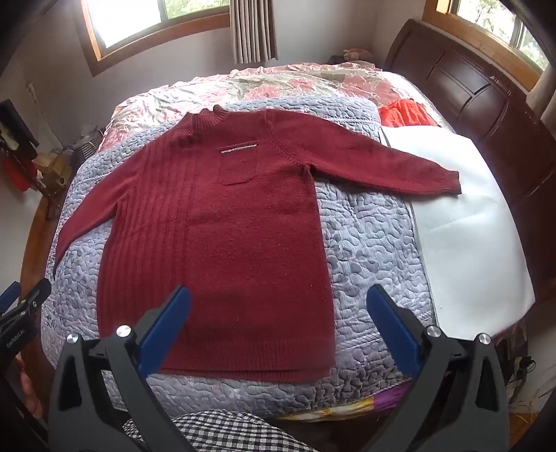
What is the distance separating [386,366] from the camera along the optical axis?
0.276 meters

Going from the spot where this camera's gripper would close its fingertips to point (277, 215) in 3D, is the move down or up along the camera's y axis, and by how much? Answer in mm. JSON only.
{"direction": "up", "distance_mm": 67}

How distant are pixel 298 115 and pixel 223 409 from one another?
0.602m

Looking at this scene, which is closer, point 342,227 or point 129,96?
point 342,227

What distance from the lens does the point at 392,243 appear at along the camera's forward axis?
0.363 meters

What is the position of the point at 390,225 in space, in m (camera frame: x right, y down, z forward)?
(0.214, -0.014, 0.377)

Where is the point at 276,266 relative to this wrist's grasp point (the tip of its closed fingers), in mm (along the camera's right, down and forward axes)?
(-6, 16, 204)

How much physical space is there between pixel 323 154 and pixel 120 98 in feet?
7.567

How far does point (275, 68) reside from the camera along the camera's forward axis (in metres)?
1.079

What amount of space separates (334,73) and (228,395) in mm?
1392

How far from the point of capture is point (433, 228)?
1.180 ft

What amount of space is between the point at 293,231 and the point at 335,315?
154mm

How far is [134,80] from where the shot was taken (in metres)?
1.304

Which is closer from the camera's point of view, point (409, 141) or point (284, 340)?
point (284, 340)

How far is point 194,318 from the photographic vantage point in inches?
11.58

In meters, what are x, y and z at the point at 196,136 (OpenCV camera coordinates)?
(-0.199, -0.228, 0.448)

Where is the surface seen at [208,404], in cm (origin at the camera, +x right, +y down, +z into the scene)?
(-11.8, 28.4, 25.8)

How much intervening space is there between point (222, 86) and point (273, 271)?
1.202m

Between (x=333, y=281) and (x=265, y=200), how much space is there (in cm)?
18.5

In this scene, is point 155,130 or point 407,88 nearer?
point 155,130

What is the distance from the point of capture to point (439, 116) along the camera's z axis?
0.703 metres

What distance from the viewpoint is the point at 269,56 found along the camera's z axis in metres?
1.338

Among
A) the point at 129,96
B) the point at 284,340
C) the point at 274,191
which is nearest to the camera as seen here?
the point at 284,340

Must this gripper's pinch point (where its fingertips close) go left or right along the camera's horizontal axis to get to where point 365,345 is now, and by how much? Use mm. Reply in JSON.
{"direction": "right", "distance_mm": 138}

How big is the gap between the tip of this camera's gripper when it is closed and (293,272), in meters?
0.203

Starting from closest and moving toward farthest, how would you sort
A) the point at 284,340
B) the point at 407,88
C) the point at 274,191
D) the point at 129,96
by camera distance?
the point at 284,340, the point at 274,191, the point at 407,88, the point at 129,96

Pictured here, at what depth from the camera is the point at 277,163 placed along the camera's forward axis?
1.360ft
